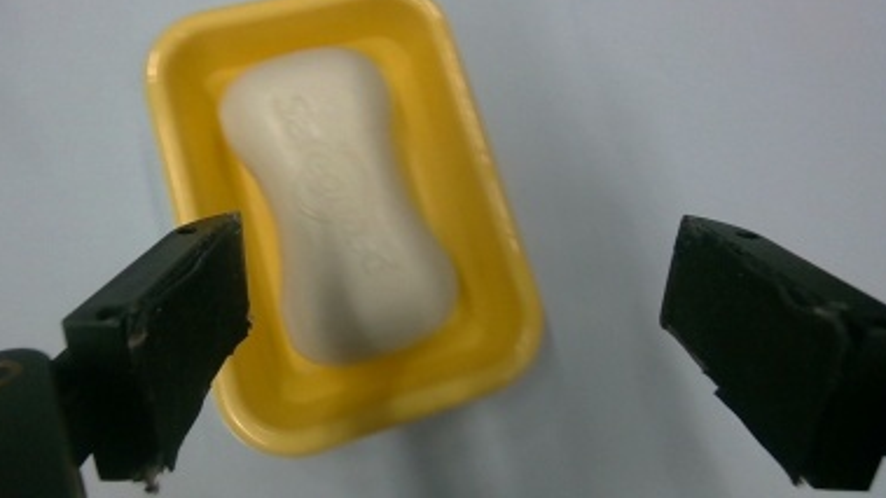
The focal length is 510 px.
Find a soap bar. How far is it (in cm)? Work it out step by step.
Pixel: (368, 274)
Edge pixels: (288, 54), (387, 351)
Span in pixels = √((387 - 288)² + (351 - 54)²) = 313 px
Actual span ≈ 8.8 cm
Depth = focal length × actual span / span in pixels = 510 × 8.8 / 313 = 14.3 cm
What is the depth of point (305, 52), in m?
0.15
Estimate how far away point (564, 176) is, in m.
0.19
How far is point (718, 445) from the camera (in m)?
0.18
